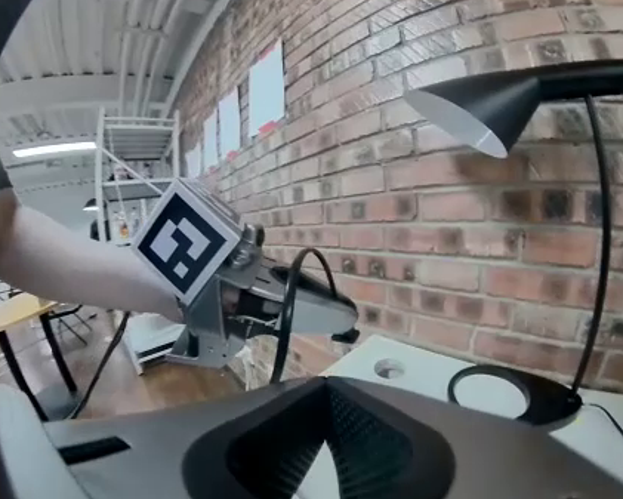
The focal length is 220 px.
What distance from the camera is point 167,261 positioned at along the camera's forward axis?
0.463ft

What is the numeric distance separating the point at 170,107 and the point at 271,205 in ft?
7.124

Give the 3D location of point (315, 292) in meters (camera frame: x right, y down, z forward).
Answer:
(0.004, 0.038, 0.197)

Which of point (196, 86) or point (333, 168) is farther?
point (196, 86)

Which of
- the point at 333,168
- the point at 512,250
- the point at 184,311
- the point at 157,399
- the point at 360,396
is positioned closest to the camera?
the point at 360,396

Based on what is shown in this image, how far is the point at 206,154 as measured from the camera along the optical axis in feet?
3.661

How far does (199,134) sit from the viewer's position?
1201 millimetres

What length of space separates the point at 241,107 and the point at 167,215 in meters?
0.863

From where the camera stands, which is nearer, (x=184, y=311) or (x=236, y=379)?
(x=184, y=311)

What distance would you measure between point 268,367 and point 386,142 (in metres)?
0.952

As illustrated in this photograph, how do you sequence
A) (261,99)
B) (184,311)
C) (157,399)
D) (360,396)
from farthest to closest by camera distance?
1. (157,399)
2. (261,99)
3. (184,311)
4. (360,396)

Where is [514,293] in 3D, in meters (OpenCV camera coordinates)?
(0.317, 0.066, 0.267)

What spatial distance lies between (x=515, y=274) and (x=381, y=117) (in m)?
0.374

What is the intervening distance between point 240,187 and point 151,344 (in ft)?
4.977

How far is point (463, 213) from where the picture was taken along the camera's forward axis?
31.7cm

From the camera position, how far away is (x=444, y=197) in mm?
338

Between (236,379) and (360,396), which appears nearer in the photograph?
(360,396)

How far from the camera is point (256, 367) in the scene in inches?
39.67

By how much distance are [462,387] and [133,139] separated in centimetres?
235.5

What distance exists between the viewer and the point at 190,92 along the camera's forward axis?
1340 millimetres

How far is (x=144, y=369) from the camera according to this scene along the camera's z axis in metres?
1.362

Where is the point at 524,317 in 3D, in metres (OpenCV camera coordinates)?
(0.336, 0.104, 0.256)

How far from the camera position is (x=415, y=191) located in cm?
37.7
